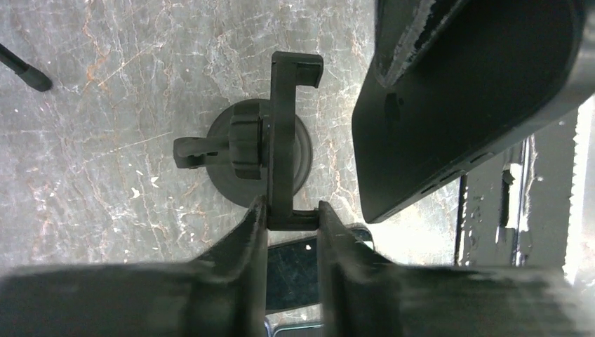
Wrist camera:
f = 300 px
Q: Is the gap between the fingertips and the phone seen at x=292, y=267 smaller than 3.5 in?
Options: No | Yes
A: No
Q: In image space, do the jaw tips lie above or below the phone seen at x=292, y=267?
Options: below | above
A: above
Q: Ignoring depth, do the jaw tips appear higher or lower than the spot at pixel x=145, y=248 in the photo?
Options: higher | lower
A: higher
